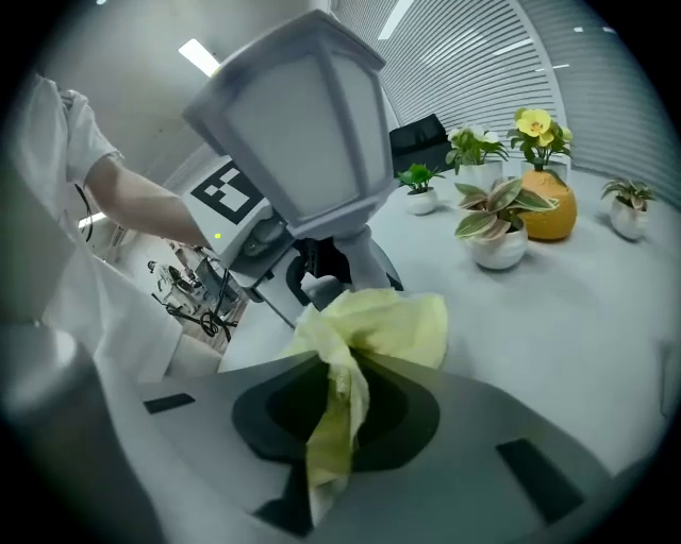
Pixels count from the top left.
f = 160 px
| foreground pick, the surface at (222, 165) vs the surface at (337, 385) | the surface at (337, 385) |
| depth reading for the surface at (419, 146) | 71 cm |
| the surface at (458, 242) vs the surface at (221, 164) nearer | the surface at (221, 164) |
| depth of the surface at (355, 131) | 3 cm |
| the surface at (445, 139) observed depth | 58 cm |
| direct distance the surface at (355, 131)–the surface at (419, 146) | 104 cm |
